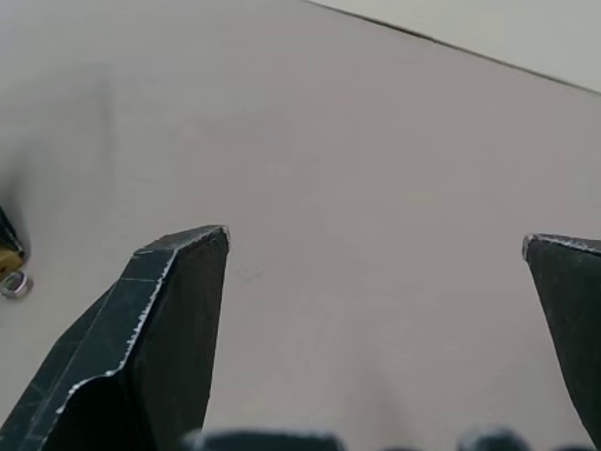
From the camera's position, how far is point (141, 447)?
0.208 ft

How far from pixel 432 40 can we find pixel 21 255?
9.86 inches

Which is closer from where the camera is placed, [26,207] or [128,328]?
[128,328]

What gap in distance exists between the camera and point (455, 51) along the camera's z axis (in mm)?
306

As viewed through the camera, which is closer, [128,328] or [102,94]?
[128,328]

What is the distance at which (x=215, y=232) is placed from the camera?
0.316ft

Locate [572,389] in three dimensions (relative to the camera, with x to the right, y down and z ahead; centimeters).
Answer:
(4.4, 2.6, 8.5)

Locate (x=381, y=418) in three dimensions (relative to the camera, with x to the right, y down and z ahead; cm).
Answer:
(2.6, 6.3, 17.6)

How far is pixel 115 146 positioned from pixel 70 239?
2.44 inches

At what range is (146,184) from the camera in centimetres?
28.0

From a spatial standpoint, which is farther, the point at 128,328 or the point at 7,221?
the point at 7,221

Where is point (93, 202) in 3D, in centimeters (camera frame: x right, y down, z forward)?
(-10.3, -1.2, 28.0)

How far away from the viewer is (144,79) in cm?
34.1

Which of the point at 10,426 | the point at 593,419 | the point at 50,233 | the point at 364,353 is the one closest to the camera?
the point at 10,426

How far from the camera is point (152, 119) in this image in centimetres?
31.3

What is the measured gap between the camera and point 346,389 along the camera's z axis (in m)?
0.19

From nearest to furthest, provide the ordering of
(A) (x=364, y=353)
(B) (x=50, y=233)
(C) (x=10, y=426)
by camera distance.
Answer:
(C) (x=10, y=426) < (A) (x=364, y=353) < (B) (x=50, y=233)

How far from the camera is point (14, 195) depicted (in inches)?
11.59

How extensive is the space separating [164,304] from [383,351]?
13.5 centimetres

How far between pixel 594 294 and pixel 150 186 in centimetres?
23.5

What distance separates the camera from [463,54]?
0.30 metres

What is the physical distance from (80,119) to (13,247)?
9.5cm
